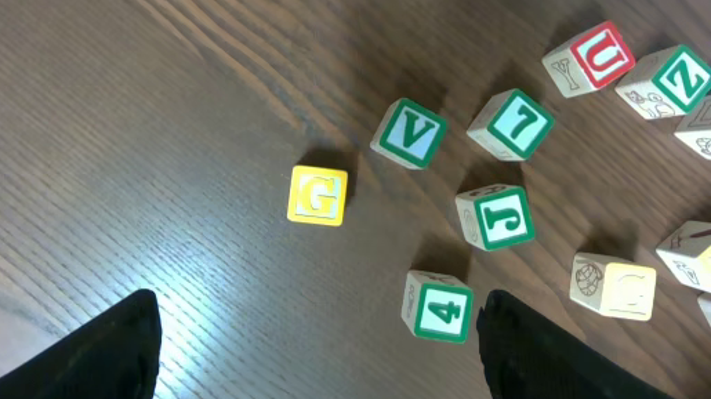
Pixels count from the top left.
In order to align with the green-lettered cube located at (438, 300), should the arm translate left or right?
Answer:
right
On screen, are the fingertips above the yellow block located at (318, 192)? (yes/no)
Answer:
No
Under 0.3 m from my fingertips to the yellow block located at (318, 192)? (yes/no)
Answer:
Yes
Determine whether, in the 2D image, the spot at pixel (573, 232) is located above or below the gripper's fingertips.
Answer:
Above
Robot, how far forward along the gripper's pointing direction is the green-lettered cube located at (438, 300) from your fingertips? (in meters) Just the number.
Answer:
0.116
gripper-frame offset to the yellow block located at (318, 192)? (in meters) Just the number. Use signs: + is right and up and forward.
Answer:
[0.001, -0.052, 0.140]
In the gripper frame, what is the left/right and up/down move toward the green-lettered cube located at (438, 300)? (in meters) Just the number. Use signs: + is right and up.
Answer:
[0.068, -0.107]
